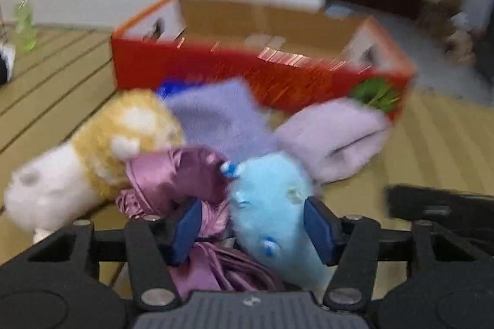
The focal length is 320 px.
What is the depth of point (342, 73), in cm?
30.8
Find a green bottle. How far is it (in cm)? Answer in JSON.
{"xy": [25, 29], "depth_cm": 43.2}
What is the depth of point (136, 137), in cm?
16.1
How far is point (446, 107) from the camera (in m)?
0.413
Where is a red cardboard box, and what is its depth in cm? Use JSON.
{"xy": [233, 35], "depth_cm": 52.2}
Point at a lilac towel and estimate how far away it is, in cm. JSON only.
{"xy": [333, 138], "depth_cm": 24.8}
